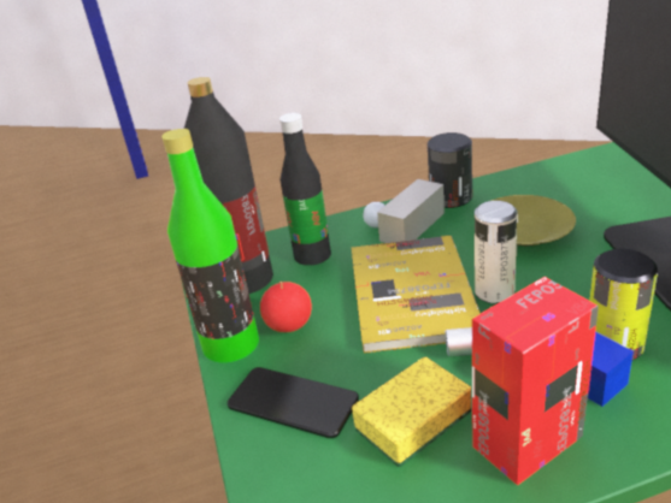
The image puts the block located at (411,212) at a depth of one hundred two centimetres.
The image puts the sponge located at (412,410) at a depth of seventy centimetres.
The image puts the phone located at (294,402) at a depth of seventy-seven centimetres.
